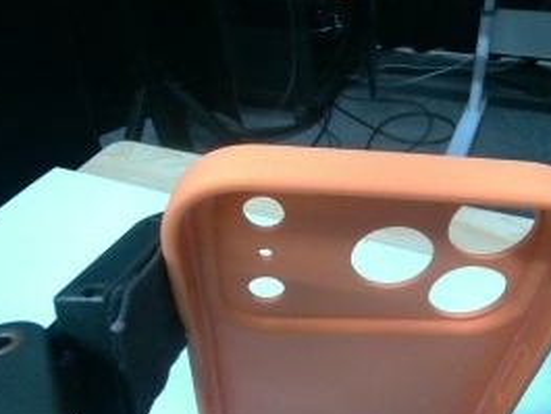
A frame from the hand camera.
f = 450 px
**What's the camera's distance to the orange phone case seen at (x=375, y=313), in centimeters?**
8.9 centimeters

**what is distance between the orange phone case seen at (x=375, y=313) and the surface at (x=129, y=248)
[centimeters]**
4.8 centimeters

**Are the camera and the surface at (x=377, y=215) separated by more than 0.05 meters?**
yes

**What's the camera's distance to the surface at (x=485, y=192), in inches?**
2.5 inches

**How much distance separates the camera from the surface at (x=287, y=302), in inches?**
3.5 inches

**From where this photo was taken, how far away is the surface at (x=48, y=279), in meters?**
0.433 meters

